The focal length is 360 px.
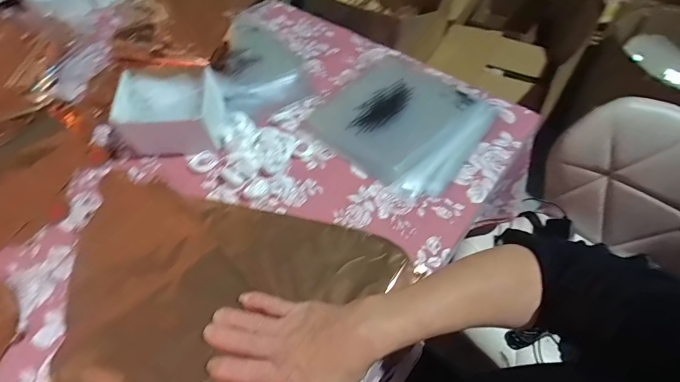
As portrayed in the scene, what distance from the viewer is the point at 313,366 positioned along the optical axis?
0.325 metres

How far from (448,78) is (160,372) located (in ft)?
1.872

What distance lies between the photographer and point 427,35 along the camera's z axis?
123.5cm

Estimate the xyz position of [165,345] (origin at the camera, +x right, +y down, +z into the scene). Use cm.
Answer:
(-17.7, 15.6, 36.6)

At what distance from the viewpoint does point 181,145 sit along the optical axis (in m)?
0.514

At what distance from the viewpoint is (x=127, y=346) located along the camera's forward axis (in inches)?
14.28

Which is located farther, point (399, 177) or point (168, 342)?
point (399, 177)

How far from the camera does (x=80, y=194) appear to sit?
1.582 ft

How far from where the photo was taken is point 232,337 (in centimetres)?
36.3

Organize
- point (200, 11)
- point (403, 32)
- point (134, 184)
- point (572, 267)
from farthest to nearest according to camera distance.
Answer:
1. point (403, 32)
2. point (200, 11)
3. point (134, 184)
4. point (572, 267)

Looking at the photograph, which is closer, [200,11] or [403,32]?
[200,11]

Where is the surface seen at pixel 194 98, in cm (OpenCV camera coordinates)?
(-19.6, -12.5, 48.7)

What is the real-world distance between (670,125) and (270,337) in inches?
29.88

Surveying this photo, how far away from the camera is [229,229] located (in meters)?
0.446

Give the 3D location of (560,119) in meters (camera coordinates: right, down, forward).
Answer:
(0.673, -0.219, 1.103)

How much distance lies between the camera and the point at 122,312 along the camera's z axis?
0.376 m

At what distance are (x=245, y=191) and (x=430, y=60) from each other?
117.3cm

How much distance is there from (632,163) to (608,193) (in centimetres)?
7.1

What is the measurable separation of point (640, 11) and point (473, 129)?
33.50 inches

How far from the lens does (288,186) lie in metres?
0.484

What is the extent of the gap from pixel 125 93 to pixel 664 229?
0.959 metres

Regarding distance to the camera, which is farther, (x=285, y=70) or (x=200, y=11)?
(x=200, y=11)

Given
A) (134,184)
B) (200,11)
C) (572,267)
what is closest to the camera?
(572,267)
